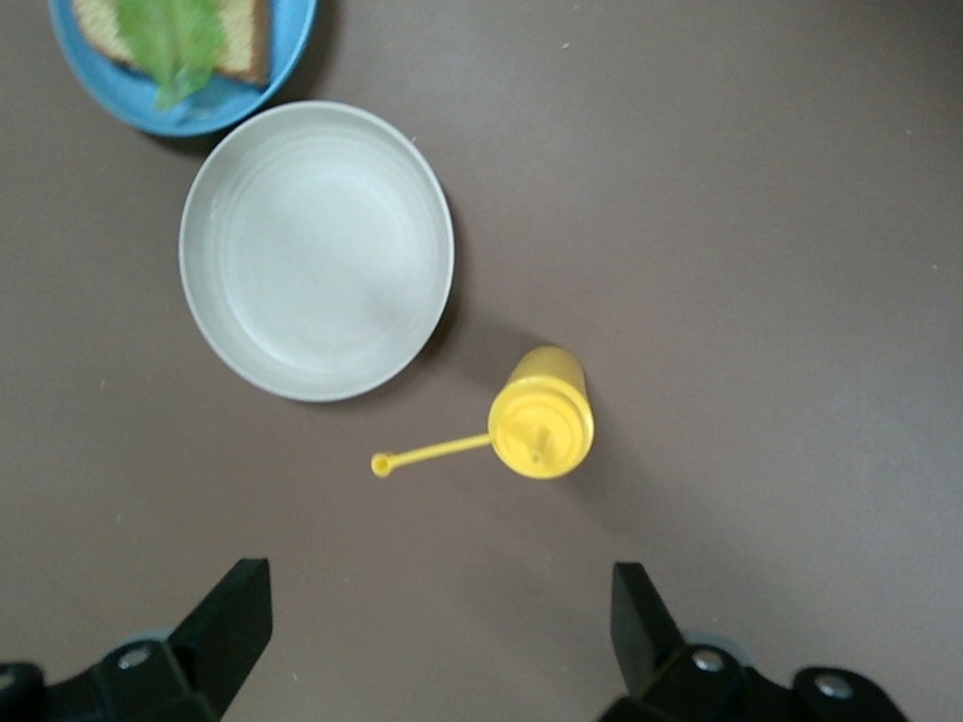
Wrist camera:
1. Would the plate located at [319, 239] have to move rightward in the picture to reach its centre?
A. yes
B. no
A
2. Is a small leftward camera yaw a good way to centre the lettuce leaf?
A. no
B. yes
B
